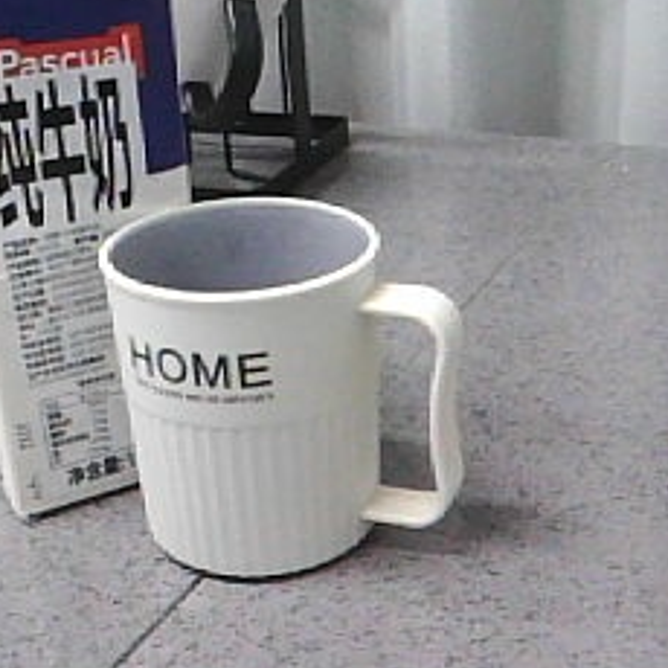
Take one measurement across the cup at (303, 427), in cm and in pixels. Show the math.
Actual size ≈ 11.5 cm
Edge pixels: (262, 199), (328, 562)
Size in the image = sqrt((328 - 262)^2 + (562 - 199)^2) = 369 px
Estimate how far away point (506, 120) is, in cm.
84.3
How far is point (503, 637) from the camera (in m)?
0.411
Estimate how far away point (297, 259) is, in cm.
44.7
